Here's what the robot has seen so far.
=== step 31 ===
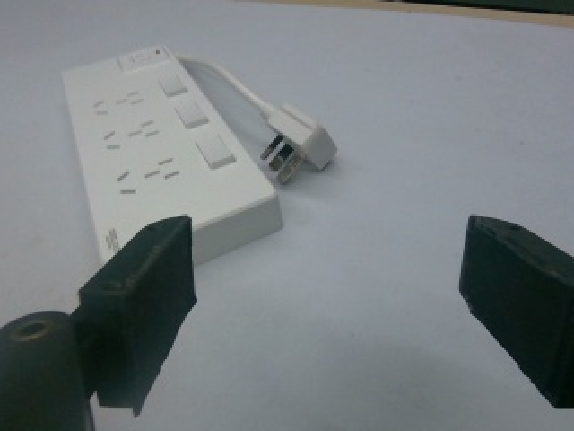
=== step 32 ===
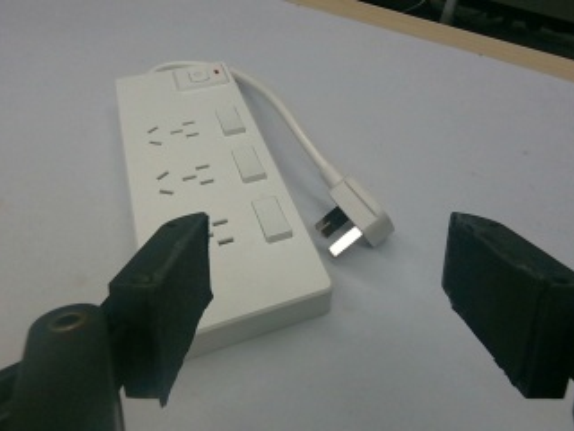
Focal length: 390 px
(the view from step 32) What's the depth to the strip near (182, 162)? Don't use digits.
Twenty-three centimetres.

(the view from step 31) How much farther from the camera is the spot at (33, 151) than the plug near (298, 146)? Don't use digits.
Six centimetres.

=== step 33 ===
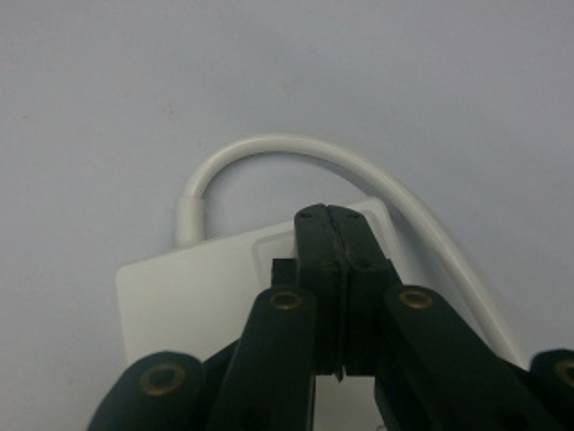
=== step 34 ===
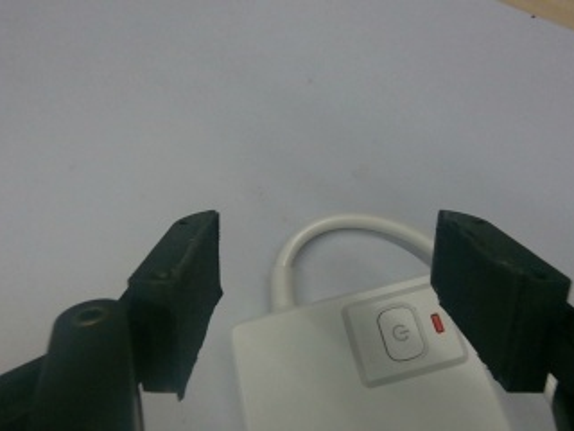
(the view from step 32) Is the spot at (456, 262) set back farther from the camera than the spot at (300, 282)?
No.

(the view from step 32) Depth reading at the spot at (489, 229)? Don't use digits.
Nine centimetres.

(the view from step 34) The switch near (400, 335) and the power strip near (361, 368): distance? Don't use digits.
Two centimetres.

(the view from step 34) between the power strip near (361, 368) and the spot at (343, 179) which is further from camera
The spot at (343, 179).

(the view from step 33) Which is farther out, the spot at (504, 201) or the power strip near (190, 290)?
The spot at (504, 201).

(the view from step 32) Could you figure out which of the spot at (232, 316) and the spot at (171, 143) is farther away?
The spot at (171, 143).

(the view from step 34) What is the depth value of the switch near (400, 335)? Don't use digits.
Thirteen centimetres.

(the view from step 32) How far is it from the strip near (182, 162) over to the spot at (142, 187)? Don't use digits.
Three centimetres.

